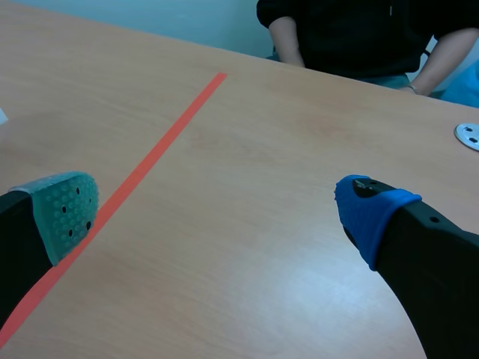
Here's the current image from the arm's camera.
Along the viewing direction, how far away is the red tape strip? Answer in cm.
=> 29.6 centimetres
